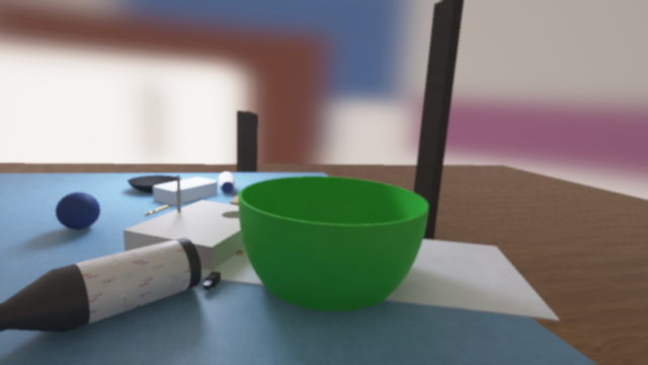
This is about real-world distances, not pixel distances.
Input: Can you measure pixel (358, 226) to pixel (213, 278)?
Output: 0.22 m
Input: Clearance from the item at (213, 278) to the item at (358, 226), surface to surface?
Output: 0.04 m
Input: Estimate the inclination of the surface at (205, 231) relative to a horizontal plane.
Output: 0°
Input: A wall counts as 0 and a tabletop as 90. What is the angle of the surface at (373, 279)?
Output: 16°
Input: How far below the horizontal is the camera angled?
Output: 12°
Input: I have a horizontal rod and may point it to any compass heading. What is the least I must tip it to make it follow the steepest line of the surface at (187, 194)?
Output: 89°
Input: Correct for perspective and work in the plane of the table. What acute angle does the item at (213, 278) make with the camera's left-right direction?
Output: 84°
